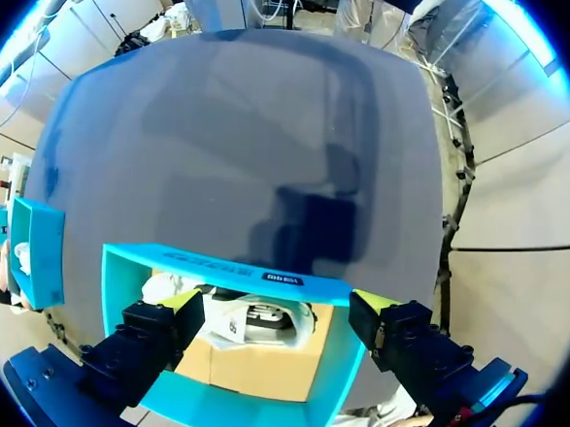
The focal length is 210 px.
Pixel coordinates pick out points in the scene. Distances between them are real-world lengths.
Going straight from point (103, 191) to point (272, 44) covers 584mm.
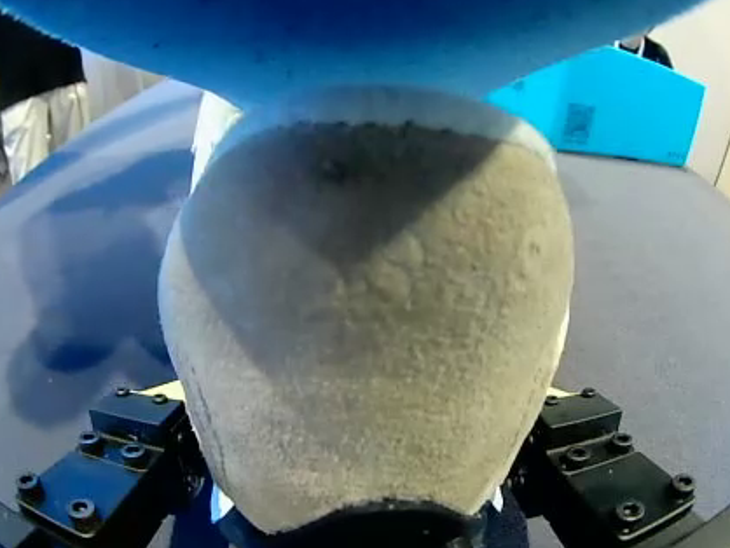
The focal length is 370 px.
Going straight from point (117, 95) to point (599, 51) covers 2153mm.
